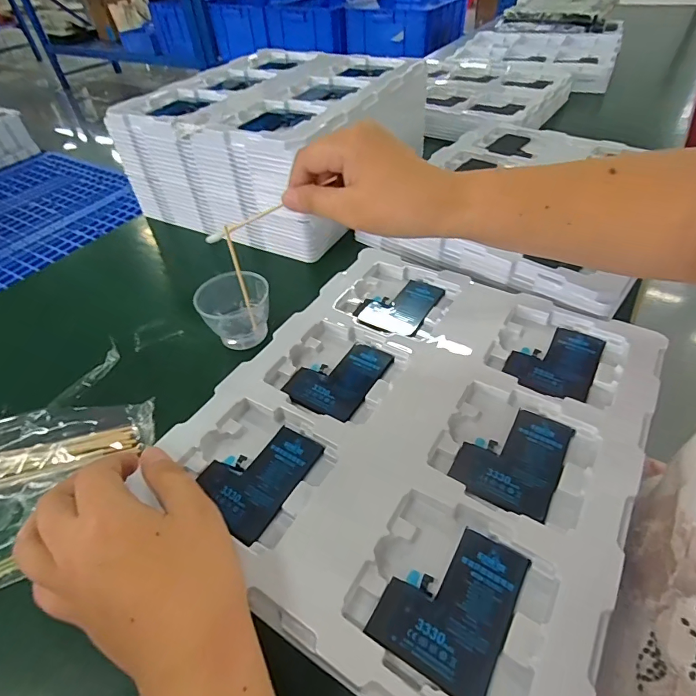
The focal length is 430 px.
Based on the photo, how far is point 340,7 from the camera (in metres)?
2.32

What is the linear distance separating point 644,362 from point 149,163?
550 millimetres

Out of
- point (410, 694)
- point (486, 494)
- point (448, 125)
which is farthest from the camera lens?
point (448, 125)

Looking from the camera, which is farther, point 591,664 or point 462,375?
point 462,375

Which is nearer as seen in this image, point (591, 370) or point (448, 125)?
point (591, 370)

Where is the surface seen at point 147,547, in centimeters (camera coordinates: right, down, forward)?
(-9.0, 9.0, 19.4)

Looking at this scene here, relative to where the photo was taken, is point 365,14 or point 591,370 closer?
point 591,370

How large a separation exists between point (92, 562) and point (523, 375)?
0.29 metres

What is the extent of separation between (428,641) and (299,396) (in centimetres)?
17.6

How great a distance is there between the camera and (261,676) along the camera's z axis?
0.612ft

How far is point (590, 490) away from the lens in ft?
0.85

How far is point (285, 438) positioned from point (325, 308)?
13.5 centimetres

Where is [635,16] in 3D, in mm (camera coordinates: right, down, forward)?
(906, -1045, 1358)

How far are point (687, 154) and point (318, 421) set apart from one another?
11.69 inches

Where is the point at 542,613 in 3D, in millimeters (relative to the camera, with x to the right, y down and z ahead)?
(100, 137, 222)

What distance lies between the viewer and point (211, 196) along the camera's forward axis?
1.637 feet

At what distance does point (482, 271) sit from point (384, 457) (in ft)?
0.74

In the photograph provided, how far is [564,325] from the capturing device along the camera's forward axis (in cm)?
37.1

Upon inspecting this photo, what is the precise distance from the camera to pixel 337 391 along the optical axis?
33.3 cm

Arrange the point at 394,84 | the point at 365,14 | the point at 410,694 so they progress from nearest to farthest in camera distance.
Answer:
the point at 410,694 < the point at 394,84 < the point at 365,14

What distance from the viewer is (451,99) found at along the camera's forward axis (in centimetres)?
74.5

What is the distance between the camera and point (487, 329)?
0.36m

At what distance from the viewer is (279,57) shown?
26.32 inches
